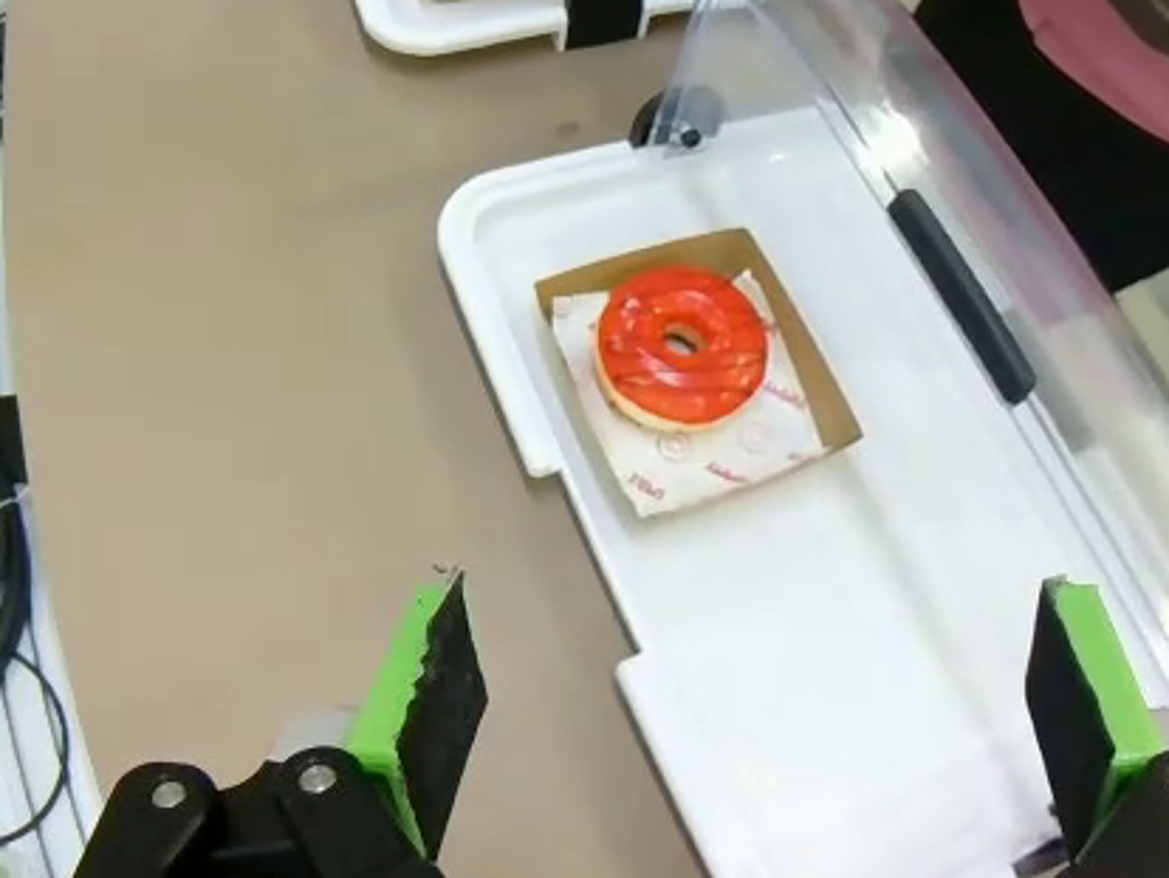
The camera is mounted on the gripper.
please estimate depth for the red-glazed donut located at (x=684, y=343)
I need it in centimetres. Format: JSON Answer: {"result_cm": 53.3}
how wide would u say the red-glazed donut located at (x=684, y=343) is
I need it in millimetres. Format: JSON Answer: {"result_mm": 87}
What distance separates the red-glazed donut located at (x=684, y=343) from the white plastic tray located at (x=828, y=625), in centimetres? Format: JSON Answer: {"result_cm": 16.3}
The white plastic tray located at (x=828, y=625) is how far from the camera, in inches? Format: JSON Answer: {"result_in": 19.4}
